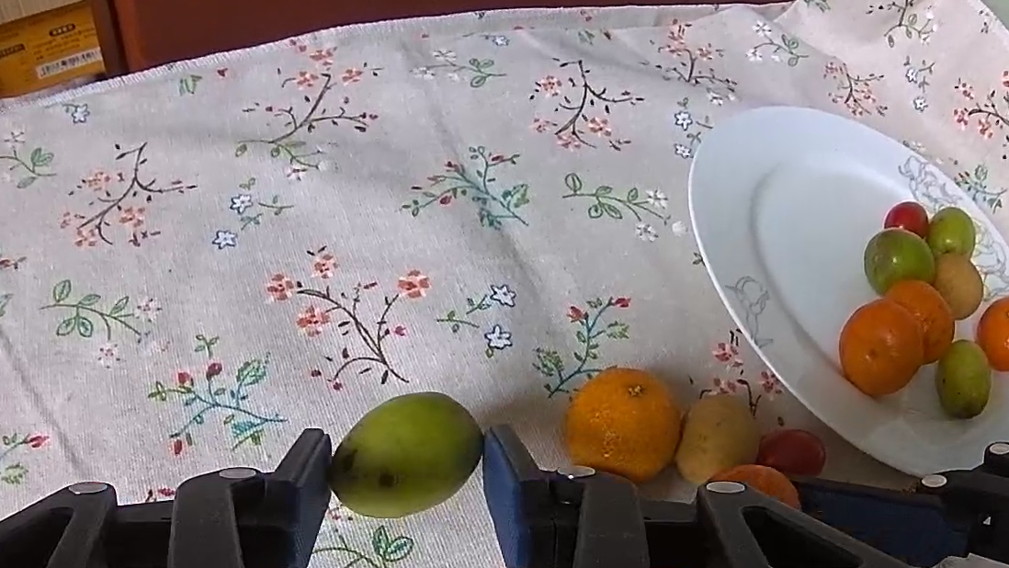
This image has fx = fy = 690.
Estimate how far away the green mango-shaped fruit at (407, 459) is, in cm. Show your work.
Real size ~ 2.6 cm
Endpoints: (378, 406), (433, 506)
Size in the image = sqrt((433 - 378)**2 + (506 - 406)**2) = 114 px
Depth = focal length * real size / size in the image = 690 * 2.6 / 114 = 15.7 cm
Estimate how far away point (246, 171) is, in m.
0.266
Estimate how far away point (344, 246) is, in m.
0.247
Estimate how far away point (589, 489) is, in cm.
10.3
